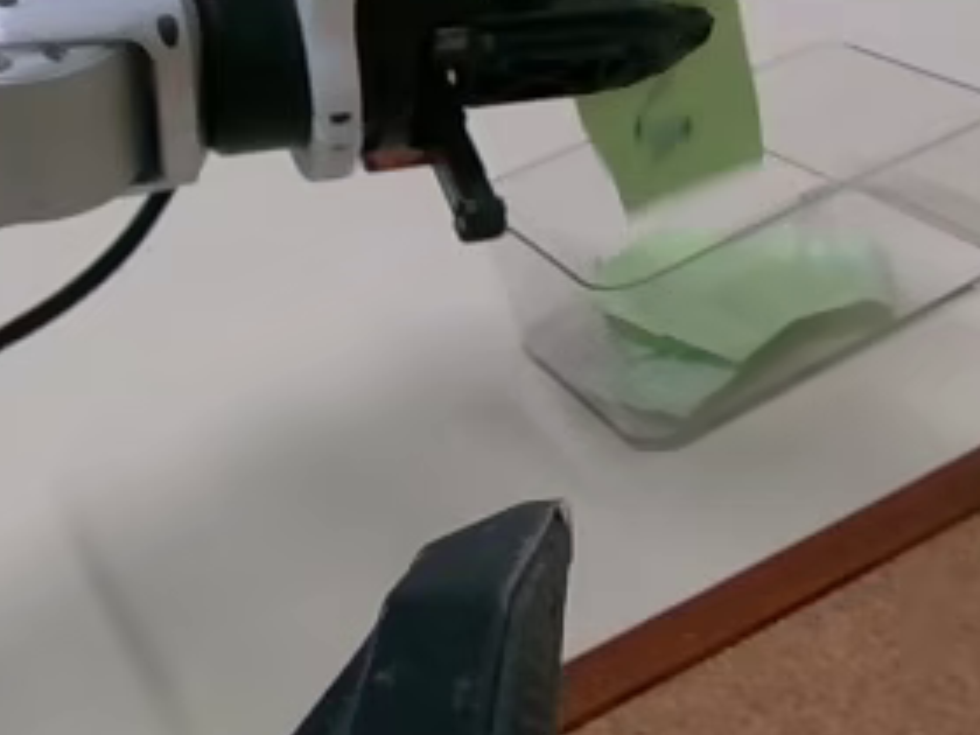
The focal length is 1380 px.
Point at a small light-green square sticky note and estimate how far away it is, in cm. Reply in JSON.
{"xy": [680, 131], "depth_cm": 43.0}
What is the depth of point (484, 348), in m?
0.460
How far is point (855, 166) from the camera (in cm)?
51.1
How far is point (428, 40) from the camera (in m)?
0.336
